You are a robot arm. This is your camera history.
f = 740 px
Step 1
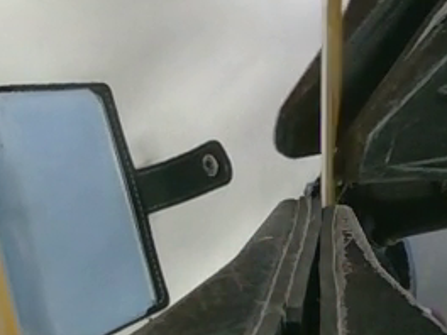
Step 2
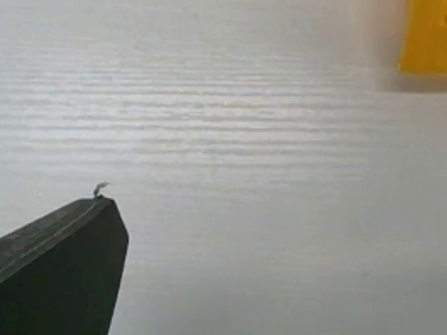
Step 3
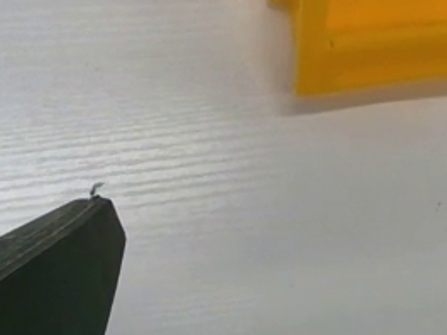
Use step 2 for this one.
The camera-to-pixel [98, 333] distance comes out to 143 mm.
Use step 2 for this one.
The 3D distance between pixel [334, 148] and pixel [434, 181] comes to 44 mm.
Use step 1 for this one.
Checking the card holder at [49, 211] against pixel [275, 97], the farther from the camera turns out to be pixel [275, 97].
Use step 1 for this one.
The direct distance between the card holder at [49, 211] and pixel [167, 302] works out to 74 mm.
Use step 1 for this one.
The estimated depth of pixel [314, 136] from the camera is 179 mm.
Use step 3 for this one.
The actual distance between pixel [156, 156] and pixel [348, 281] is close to 101 mm.
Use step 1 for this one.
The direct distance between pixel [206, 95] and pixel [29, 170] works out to 148 mm.
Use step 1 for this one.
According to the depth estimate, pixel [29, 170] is 282 mm from the camera.
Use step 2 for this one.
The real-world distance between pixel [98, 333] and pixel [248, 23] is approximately 184 mm.
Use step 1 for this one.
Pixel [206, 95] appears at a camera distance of 411 mm.
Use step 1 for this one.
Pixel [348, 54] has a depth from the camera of 193 mm.
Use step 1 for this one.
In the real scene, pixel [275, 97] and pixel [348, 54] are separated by 289 mm, point to point.
